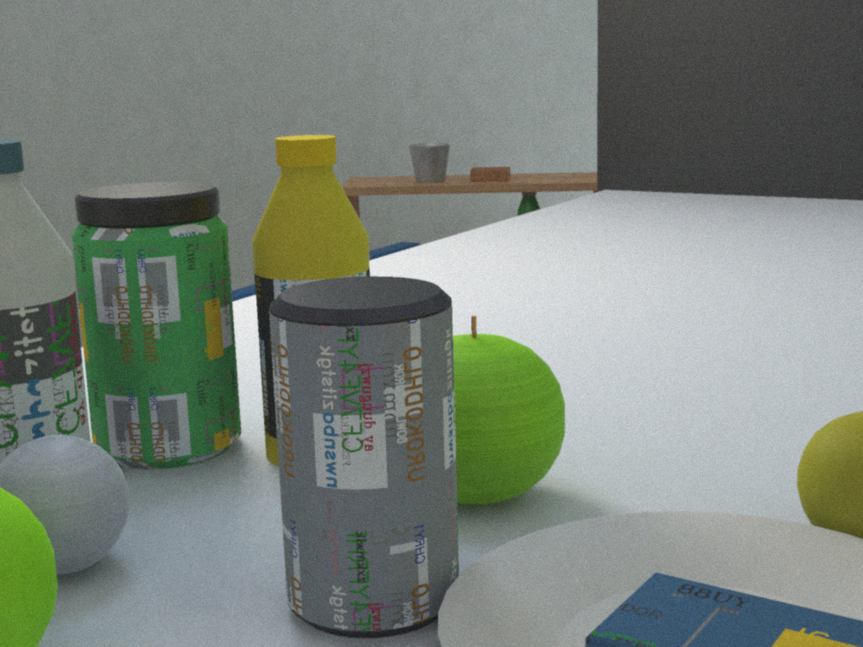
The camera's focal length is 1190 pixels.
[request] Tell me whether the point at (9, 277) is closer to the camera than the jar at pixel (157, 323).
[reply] Yes.
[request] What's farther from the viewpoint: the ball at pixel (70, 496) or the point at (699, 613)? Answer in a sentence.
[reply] The ball at pixel (70, 496) is deeper.
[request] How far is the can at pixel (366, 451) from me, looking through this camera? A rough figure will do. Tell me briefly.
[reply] Around 41 cm.
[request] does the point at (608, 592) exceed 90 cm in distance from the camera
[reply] No.
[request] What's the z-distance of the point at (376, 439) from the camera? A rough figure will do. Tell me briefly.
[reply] 41 cm, roughly.
